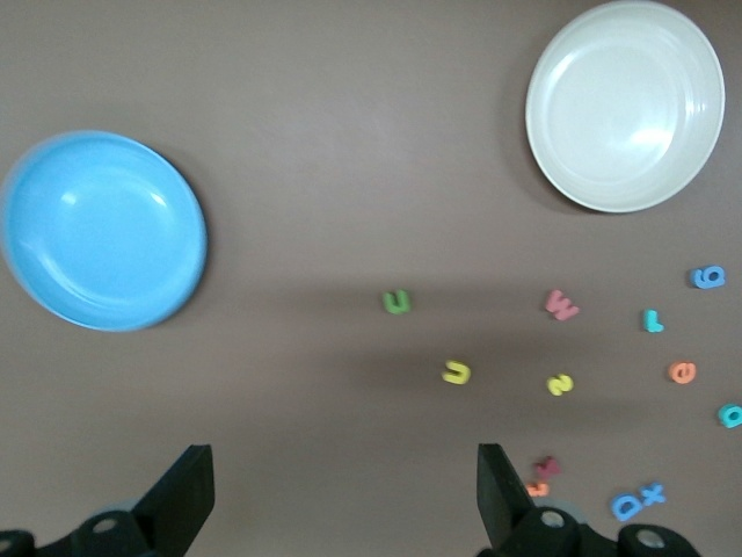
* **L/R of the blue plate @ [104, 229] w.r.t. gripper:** Left.
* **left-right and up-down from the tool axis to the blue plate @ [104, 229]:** Left 0.273 metres and up 0.092 metres.
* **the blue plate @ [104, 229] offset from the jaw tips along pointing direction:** 0.312 metres.
